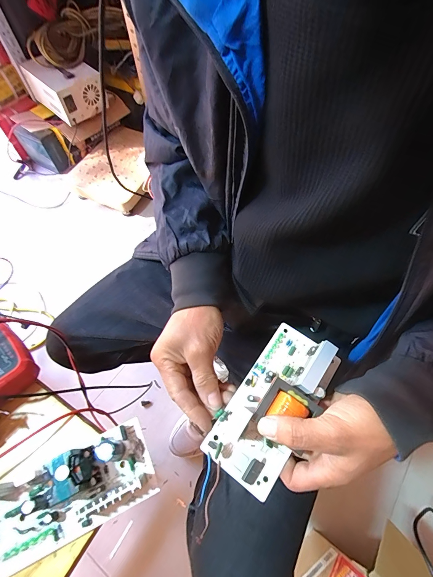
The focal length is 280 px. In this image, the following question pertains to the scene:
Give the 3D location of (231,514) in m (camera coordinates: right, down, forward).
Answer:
(0.016, 0.249, 0.310)

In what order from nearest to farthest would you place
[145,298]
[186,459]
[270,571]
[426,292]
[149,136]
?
[426,292] → [270,571] → [149,136] → [145,298] → [186,459]

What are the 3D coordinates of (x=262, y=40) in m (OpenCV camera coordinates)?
(0.030, -0.160, 0.181)

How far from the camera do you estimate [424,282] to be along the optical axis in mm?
227

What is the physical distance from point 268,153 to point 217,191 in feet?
0.278

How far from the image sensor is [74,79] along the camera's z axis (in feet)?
3.457

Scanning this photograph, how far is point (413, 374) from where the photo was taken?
0.808 ft

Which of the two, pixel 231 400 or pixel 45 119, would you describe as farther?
pixel 45 119

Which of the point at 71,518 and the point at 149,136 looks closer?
the point at 71,518

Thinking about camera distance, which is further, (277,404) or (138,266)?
(138,266)

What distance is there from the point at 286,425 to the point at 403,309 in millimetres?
150

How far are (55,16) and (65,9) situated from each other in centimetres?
5.8

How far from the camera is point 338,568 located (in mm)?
497

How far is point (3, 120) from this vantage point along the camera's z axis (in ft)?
3.710

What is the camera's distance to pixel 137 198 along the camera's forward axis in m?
1.129

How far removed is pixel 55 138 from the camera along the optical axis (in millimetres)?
1181

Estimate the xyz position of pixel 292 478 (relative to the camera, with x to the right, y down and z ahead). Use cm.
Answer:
(7.3, 18.2, 26.9)

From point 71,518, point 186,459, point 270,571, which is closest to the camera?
point 71,518

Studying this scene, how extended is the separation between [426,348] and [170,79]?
32.1cm

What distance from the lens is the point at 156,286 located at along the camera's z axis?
495 mm

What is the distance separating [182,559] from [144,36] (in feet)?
3.115

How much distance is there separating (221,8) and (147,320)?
40.4cm

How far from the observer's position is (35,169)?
1268 mm
